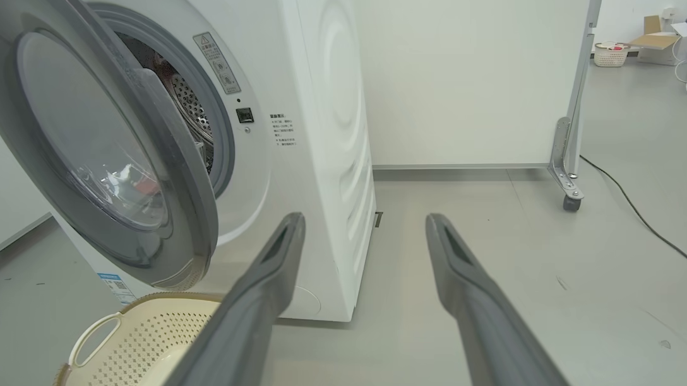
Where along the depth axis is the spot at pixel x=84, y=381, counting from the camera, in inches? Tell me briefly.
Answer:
18.3 inches from the camera.
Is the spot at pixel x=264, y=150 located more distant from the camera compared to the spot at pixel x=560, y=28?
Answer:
nope
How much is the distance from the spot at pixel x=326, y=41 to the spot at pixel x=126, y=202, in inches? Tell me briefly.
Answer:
Roughly 17.6 inches.
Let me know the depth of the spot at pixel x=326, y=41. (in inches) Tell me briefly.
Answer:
19.8 inches from the camera.
